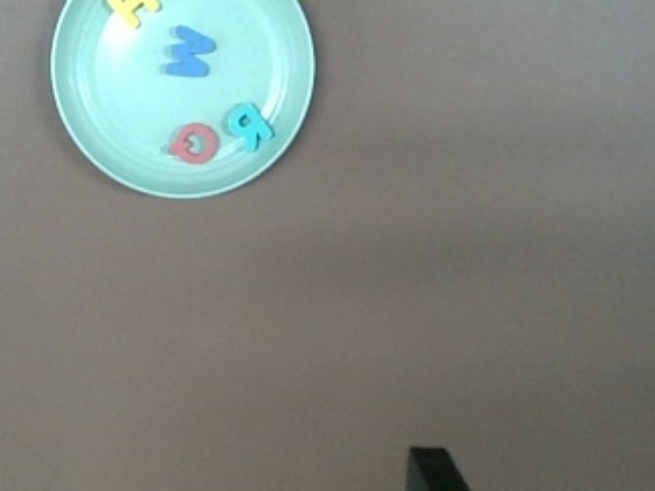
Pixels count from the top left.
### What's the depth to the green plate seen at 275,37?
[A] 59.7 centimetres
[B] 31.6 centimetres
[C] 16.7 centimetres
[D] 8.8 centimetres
[A] 59.7 centimetres

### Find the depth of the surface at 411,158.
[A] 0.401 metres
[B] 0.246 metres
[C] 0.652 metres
[C] 0.652 metres

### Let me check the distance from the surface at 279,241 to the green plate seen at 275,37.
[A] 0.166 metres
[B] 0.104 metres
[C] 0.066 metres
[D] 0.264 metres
[A] 0.166 metres

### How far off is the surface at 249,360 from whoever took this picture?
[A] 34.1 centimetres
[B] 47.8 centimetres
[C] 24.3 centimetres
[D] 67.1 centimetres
[D] 67.1 centimetres

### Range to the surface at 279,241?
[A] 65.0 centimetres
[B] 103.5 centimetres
[A] 65.0 centimetres

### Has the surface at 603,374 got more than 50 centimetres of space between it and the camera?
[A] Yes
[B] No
[A] Yes

